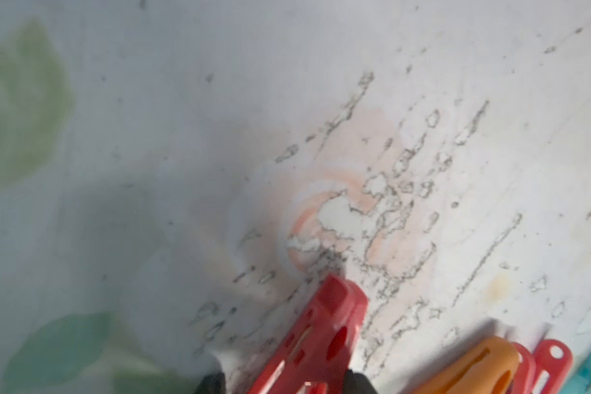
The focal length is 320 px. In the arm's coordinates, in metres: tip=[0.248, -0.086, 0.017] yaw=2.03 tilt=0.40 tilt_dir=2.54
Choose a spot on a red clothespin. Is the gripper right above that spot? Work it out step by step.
Red clothespin: pixel (310, 351)
Going straight down, the gripper lands at: (283, 375)
Error right in the picture ~ 0.006 m
Error up in the picture ~ 0.010 m
Picture right, in the arm's axes = (cos(yaw), sin(yaw)) = (cos(2.03), sin(2.03)) = (-0.443, 0.896)
Picture up, in the arm's axes = (-sin(yaw), cos(yaw)) = (-0.896, -0.443)
Move = error right * picture right + error up * picture up = 0.006 * (-0.443, 0.896) + 0.010 * (-0.896, -0.443) = (-0.012, 0.001) m
Goal = tip + move = (0.248, -0.086) + (-0.012, 0.001) = (0.236, -0.085) m
Length of the move = sqrt((-0.012)**2 + 0.001**2) = 0.012 m
Lined up (within 0.02 m)? 0.012 < 0.02, so yes
